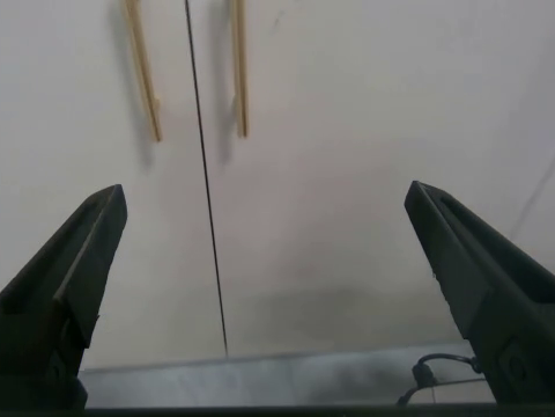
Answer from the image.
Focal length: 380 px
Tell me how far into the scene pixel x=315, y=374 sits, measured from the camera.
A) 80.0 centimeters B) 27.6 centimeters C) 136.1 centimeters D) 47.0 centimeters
A)

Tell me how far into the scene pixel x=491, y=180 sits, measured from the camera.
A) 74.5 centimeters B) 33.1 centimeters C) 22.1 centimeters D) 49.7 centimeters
D)

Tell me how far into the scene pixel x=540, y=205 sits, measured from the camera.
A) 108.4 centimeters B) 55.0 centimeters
B)

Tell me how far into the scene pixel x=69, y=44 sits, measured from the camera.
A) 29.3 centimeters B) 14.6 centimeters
A)

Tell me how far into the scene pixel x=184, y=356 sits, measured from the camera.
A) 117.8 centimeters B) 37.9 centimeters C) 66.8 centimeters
C)

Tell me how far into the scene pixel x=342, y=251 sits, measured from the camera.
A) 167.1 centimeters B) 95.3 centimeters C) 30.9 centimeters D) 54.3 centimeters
D)

